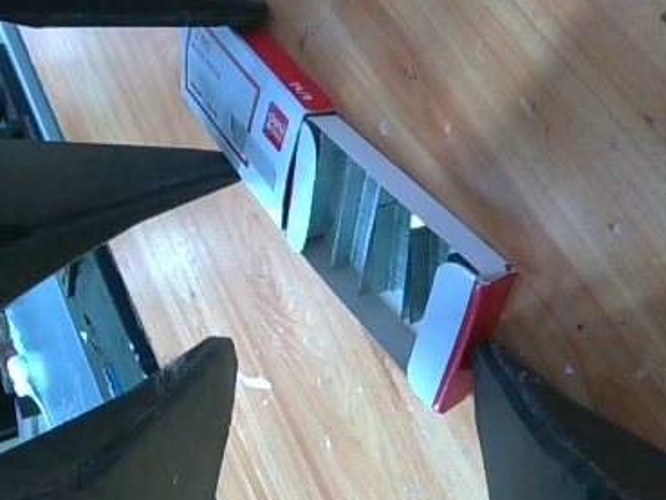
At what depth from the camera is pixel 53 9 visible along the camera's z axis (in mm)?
150

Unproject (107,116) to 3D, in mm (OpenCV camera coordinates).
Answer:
(-112, -66, 359)

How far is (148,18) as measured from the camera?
0.168 m

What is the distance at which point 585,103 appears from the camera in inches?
4.49

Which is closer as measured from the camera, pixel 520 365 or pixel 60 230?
pixel 520 365

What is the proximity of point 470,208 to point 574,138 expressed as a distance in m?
0.032

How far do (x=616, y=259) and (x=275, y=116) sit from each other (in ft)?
0.323

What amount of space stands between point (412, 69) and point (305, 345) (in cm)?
10.6

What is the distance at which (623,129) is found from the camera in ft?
0.357

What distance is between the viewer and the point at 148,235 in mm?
346

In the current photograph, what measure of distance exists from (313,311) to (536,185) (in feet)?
0.338

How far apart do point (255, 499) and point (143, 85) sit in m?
0.182

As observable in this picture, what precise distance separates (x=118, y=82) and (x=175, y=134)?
69 millimetres

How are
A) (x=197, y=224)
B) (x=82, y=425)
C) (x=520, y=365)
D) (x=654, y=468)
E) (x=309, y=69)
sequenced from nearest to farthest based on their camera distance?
1. (x=654, y=468)
2. (x=82, y=425)
3. (x=520, y=365)
4. (x=309, y=69)
5. (x=197, y=224)

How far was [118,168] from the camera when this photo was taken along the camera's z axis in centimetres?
20.1

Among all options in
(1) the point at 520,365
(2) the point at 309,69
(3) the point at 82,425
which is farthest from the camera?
(2) the point at 309,69

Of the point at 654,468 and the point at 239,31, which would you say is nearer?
the point at 654,468

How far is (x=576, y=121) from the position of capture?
11.6 centimetres

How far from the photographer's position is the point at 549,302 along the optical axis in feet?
0.429

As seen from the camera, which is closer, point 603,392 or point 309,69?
point 603,392

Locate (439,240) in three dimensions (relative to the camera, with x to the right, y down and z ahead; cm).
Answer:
(2.2, -0.2, 14.5)

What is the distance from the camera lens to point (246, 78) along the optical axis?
0.191 m

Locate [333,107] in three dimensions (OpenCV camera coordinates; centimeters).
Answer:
(0.0, -3.5, 17.6)
